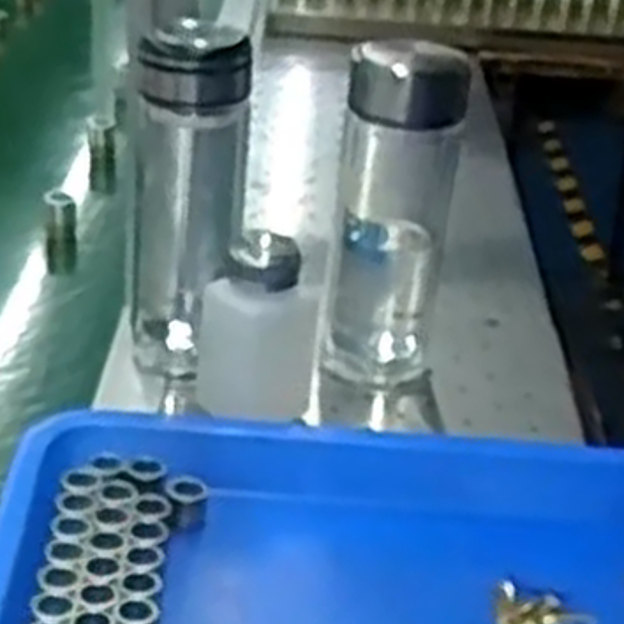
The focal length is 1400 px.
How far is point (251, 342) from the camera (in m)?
0.756
